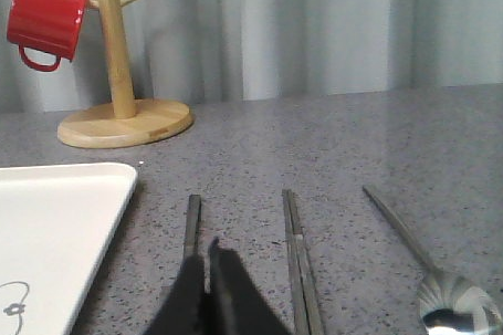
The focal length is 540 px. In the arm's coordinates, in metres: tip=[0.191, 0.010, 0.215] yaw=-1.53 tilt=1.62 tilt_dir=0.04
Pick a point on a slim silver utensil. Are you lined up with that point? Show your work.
Slim silver utensil: at (311, 334)
Spot straight below the gripper: below the image
Error right in the image ≈ 0.036 m
Error up in the image ≈ 0.122 m
Image right, in the arm's axes = (cos(yaw), sin(yaw)) = (cos(-1.53), sin(-1.53)) = (0.041, -0.999)
Image up, in the arm's axes = (-sin(yaw), cos(yaw)) = (0.999, 0.041)
Move = error right × image right + error up × image up = 0.036 × (0.041, -0.999) + 0.122 × (0.999, 0.041) = (0.123, -0.031) m
Target = tip + move = (0.191, 0.010) + (0.123, -0.031) = (0.314, -0.021) m
Distance to move = √(0.123² + (-0.031)²) = 0.127 m
Lined up (within 0.02 m)? 0.127 ≥ 0.02, so no
